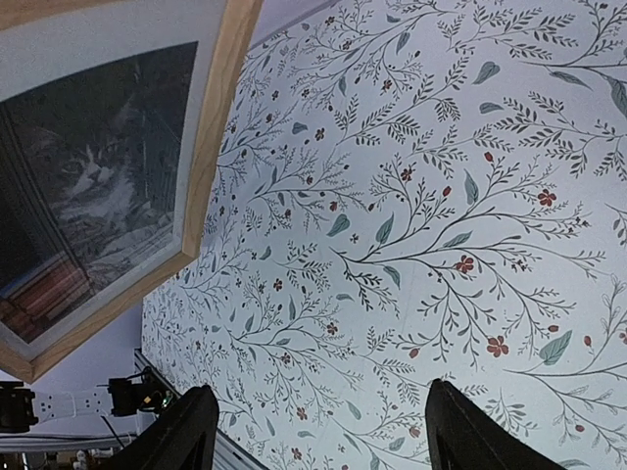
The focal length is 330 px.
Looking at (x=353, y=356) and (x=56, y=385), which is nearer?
(x=353, y=356)

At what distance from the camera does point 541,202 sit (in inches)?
8.88

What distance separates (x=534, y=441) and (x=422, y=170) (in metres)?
0.266

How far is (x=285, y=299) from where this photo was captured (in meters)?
0.417

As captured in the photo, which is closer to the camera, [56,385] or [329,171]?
[329,171]

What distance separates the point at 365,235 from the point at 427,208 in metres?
0.074

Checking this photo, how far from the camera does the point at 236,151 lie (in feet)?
1.800

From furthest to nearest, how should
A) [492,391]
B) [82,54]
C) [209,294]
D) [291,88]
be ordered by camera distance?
[209,294] → [291,88] → [492,391] → [82,54]

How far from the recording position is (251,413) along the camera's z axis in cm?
43.8

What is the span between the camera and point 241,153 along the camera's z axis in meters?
0.536

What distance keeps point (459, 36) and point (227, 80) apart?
24.1 centimetres

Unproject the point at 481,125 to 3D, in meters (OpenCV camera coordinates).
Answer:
(0.150, -0.098, 0.267)

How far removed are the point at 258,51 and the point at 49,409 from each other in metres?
0.777

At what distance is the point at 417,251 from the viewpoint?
300 mm

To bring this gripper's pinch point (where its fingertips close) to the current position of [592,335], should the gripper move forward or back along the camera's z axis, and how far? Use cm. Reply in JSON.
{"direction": "forward", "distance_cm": 8.9}

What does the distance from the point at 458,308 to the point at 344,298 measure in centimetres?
12.7

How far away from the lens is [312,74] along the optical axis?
0.439 metres

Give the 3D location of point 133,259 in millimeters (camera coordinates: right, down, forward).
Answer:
(-227, 33, 376)

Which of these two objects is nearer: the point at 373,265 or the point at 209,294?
the point at 373,265

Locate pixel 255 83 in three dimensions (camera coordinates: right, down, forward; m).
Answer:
(-0.107, -0.265, 0.546)

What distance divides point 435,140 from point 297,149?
19.9cm

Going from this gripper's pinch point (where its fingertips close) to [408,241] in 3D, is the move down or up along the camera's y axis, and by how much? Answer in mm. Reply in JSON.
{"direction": "up", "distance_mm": 45}

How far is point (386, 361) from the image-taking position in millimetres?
306

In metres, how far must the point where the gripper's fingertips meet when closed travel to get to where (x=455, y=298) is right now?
0.212

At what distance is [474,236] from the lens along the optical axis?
0.867ft

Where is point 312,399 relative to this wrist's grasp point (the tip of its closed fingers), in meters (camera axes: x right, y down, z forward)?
(-0.006, 0.144, 0.270)

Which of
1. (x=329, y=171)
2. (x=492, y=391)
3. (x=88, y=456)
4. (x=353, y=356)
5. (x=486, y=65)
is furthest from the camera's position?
(x=88, y=456)
